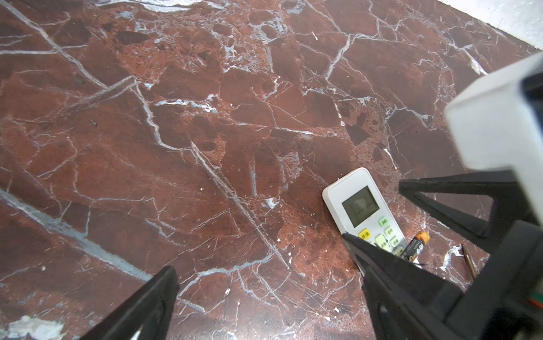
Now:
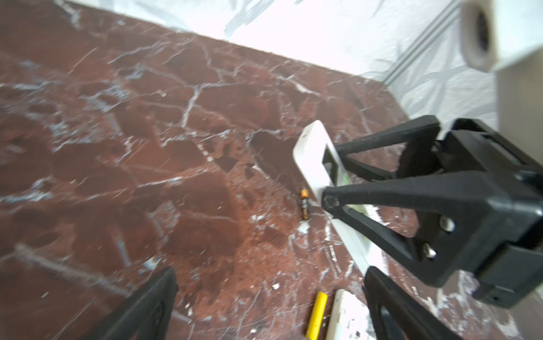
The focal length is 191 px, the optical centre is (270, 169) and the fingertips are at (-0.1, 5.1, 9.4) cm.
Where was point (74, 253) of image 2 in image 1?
[222, 166]
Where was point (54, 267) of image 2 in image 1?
[210, 171]
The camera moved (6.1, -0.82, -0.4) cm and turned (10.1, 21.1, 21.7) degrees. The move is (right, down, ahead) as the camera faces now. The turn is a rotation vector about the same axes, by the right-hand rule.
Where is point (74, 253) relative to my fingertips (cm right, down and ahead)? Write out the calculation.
Same point in image 1: (222, 166)
Lens distortion: small
Without the rotation = (222, 166) rotated by (-10.1, -21.1, -21.7) degrees = (145, 239)
Disparity in x = 145 - 74 = 71 px
Pixels from centre = 145 - 270 = -125 px
Depth = (focal length · move right - pixels from centre · move ahead) / disparity = (191 · 6.1 - (-125) · (-0.4)) / 71 = (1165.1 - 50) / 71 = 1115.1 / 71 = 15.7 cm
Right of the camera ≈ -16.2 cm
Down from the camera ≈ 6.5 cm
From the fingertips = (right, down, depth) - fingertips = (-16.2, 6.5, 15.7) - (-0.1, 5.1, 9.4) = (-16.1, 1.4, 6.3) cm
Between the fingers? no
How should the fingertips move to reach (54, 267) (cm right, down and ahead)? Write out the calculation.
Same point in image 1: (210, 171)
Lens distortion: small
Without the rotation = (210, 171) rotated by (-10.1, -21.1, -21.7) degrees = (130, 252)
Disparity in x = 130 - 54 = 76 px
Pixels from centre = 130 - 270 = -140 px
Depth = (focal length · move right - pixels from centre · move ahead) / disparity = (191 · 6.1 - (-140) · (-0.4)) / 76 = (1165.1 - 56) / 76 = 1109.1 / 76 = 14.6 cm
Right of the camera ≈ -16.6 cm
Down from the camera ≈ 7.0 cm
From the fingertips = (right, down, depth) - fingertips = (-16.6, 7.0, 14.6) - (-0.1, 5.1, 9.4) = (-16.5, 1.9, 5.2) cm
Between the fingers? no
